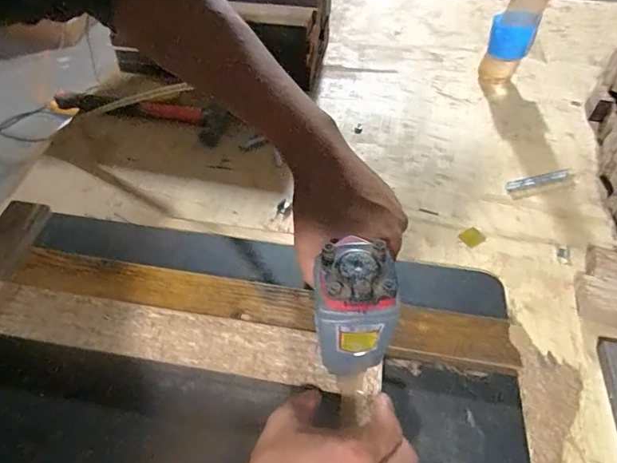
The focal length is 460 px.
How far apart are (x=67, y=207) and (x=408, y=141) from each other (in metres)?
0.45

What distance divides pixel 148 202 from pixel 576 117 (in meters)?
0.61

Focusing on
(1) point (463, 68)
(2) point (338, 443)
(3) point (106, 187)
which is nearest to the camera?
(2) point (338, 443)

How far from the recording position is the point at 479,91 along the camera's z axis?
2.347ft

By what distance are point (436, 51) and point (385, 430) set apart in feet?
2.18

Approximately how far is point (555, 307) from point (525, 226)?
0.11 meters

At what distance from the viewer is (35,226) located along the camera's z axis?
1.582ft

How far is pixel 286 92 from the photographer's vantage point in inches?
12.01

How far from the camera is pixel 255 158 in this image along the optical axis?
59.6 cm

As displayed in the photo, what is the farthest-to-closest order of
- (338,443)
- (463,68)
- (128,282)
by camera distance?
(463,68) > (128,282) > (338,443)

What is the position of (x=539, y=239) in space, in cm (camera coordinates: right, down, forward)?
(25.8, 0.8, 52.9)

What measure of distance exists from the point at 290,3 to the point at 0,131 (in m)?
1.81

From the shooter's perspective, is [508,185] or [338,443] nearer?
[338,443]

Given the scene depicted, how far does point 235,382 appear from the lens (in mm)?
392

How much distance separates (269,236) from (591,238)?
36.1 centimetres

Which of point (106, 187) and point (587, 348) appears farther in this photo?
point (106, 187)

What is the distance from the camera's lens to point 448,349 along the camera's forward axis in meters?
0.41

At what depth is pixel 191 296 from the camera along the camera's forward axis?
0.42 meters

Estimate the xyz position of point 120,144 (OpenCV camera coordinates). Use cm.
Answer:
(-25.6, -11.8, 60.3)

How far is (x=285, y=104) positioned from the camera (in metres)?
0.30

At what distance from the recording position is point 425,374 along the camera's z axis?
404 mm

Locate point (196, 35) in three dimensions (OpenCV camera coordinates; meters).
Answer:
(-0.075, -0.130, 0.298)

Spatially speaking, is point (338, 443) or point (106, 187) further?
point (106, 187)
